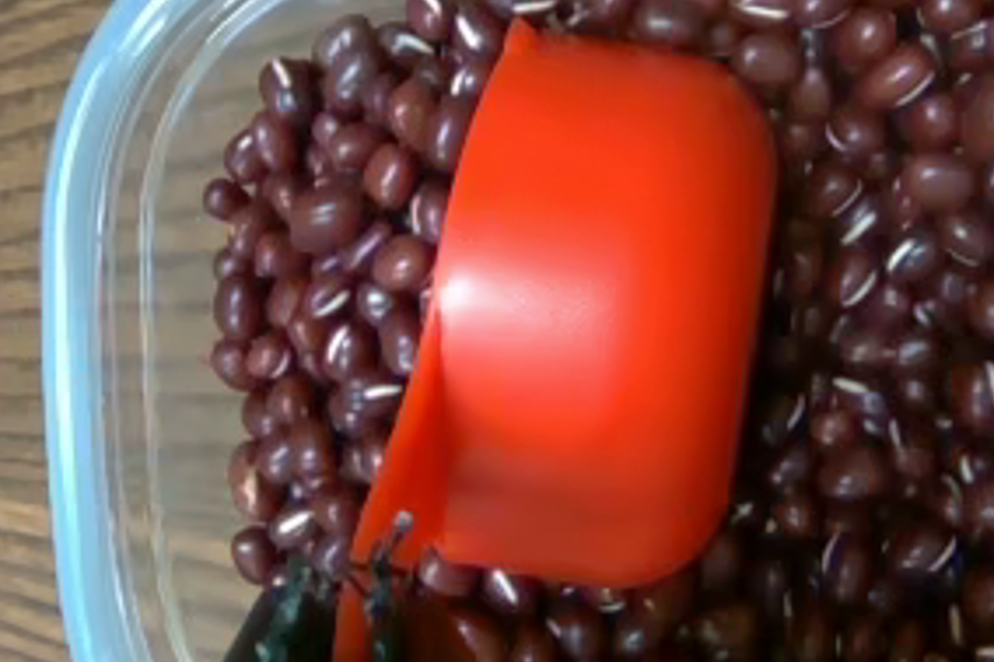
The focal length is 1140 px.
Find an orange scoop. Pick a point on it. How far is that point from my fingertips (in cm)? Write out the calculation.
Where the fingertips would meet: pixel (380, 650), depth ≈ 9.5 cm
Orange scoop: pixel (568, 432), depth ≈ 11.5 cm
Forward = object depth - fingertip depth = 11.5 - 9.5 = 2.0 cm
Right of the fingertips ≈ 1.9 cm
Down from the fingertips ≈ -1.5 cm
Straight-line distance = √(forward² + right² + down²) = √(2.0² + 1.9² + (-1.5)²) = 3.1 cm
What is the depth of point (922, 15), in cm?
11.9
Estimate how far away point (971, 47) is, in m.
0.117
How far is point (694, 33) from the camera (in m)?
0.130
